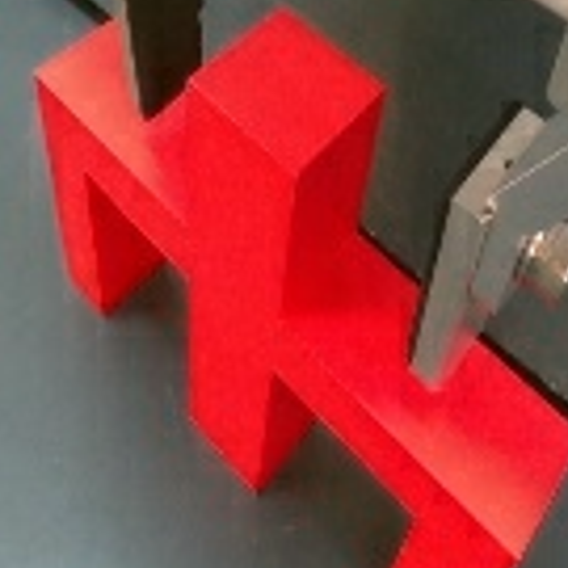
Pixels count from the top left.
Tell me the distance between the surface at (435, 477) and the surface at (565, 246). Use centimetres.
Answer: 4.3 centimetres
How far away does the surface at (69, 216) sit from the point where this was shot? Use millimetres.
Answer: 211 millimetres
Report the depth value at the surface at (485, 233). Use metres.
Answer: 0.119 metres
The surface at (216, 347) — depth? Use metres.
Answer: 0.179 metres
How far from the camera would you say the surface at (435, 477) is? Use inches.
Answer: 5.3 inches
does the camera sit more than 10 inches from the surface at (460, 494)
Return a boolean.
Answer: false
